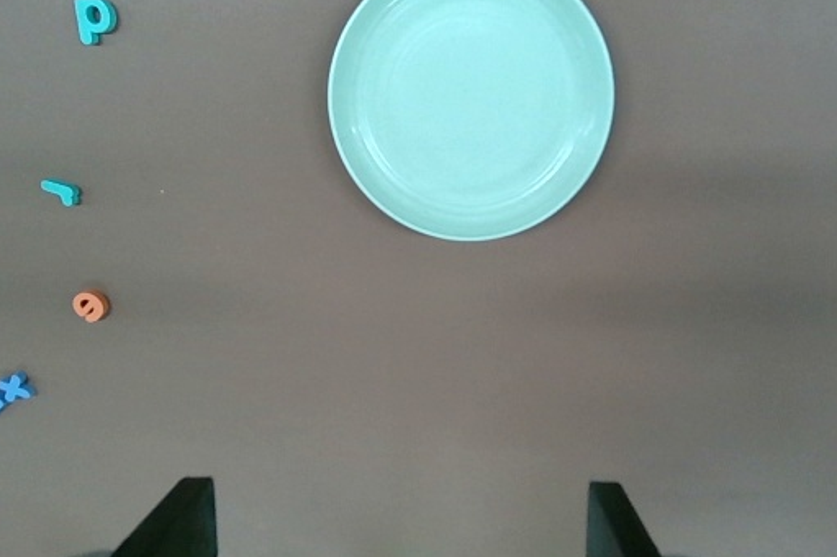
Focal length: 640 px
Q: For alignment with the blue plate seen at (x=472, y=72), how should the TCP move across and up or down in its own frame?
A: 1.2 inches to the right; 6.4 inches up
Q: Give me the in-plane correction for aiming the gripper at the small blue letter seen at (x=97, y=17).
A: 9.5 inches to the left; 8.0 inches up
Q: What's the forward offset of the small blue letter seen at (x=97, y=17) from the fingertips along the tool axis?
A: 12.5 inches
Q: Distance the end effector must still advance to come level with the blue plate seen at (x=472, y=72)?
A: 12.2 inches
